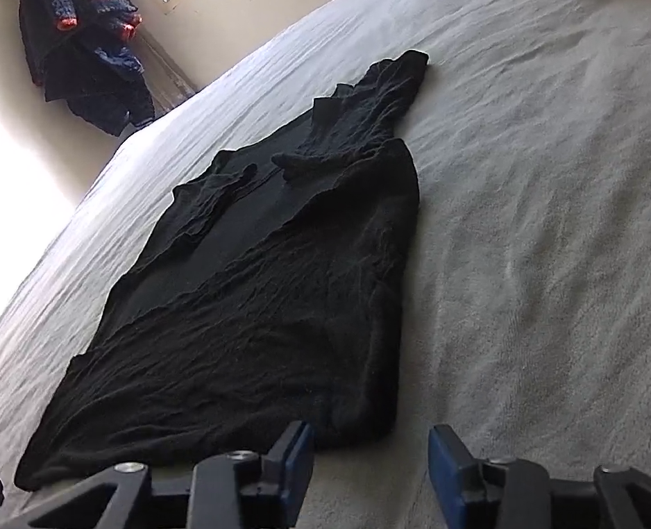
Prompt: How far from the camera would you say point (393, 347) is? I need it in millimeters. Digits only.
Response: 197

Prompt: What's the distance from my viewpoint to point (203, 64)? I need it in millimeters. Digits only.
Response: 2696

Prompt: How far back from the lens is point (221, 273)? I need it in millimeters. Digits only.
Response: 355

